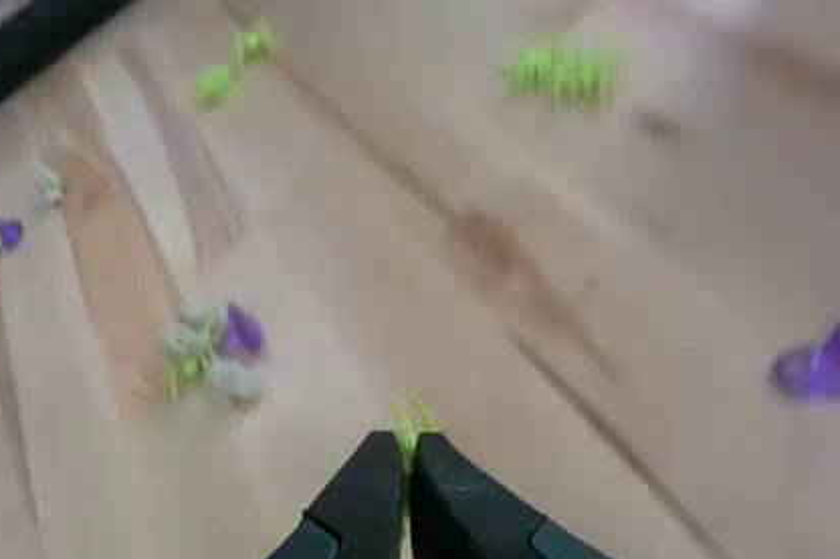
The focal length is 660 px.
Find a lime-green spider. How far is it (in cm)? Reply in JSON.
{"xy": [221, 81], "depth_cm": 34.5}
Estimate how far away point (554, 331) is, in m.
0.194
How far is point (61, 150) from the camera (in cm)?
38.4
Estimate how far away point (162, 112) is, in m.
0.356
